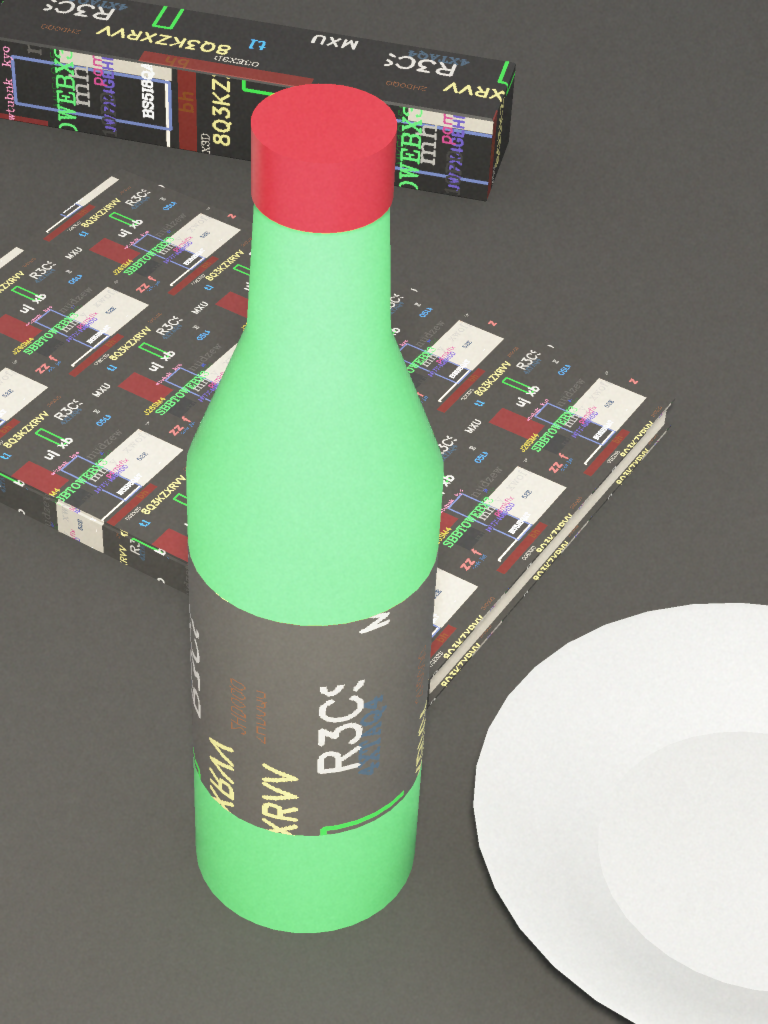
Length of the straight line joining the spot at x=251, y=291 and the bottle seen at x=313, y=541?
0.058 m
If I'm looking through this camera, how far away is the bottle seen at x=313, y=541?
0.501 m
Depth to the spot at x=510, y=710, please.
0.628 m
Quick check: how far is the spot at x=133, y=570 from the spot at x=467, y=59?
0.272 m
